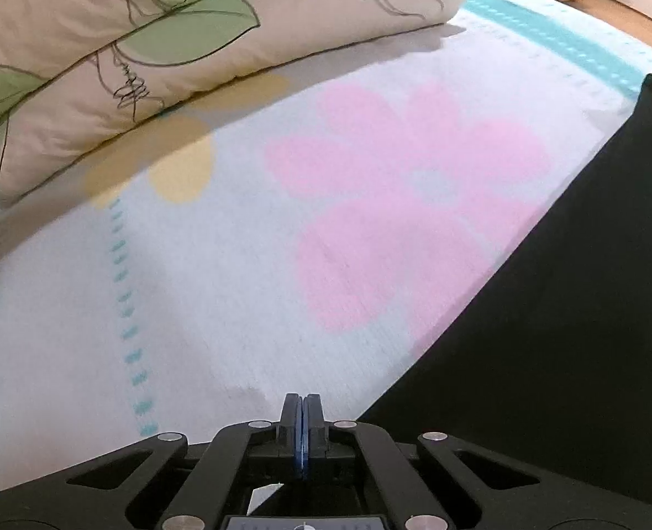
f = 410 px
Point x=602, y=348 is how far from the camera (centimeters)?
Depth: 18.1 cm.
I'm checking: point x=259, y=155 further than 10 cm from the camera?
Yes.
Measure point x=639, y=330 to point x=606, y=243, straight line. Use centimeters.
Close to 6.3 cm.
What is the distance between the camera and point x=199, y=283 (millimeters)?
261 mm or so.
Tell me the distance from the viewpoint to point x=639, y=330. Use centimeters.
Close to 18.4 cm.
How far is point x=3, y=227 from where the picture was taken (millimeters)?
Somewhere near 362 mm.
